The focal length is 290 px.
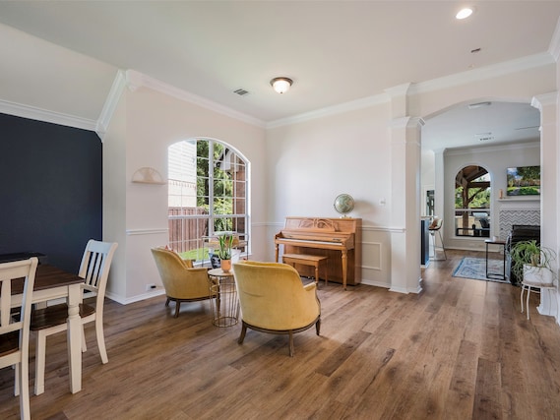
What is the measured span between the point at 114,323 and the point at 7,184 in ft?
7.29

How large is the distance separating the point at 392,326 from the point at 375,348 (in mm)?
613

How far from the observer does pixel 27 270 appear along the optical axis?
5.29 ft

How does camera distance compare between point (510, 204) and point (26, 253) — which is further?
point (510, 204)

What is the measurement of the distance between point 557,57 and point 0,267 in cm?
537

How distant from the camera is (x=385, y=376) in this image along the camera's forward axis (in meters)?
2.19

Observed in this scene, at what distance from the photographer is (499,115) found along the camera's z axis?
551 cm

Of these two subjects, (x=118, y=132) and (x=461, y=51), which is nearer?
(x=461, y=51)

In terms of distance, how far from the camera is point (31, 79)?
11.2 feet

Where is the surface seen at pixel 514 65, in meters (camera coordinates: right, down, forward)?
(2.90, -1.79, 3.60)

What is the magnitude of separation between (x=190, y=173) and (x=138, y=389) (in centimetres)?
345

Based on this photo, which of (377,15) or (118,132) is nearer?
(377,15)

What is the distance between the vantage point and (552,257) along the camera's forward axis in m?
3.32

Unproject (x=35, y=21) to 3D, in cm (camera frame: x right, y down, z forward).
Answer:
(-241, -186, 279)

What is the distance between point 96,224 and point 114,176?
2.73 feet

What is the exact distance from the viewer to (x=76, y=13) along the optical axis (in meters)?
2.65

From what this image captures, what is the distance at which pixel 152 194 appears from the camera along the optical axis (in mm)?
4134

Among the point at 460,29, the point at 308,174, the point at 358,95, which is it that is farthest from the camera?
the point at 308,174

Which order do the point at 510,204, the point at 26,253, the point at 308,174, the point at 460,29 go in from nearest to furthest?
the point at 460,29
the point at 26,253
the point at 308,174
the point at 510,204

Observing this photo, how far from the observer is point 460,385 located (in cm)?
209

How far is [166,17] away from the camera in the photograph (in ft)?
8.87

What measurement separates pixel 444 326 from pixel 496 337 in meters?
0.45

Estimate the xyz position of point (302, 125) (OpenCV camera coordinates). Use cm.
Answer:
(44, -166, 562)
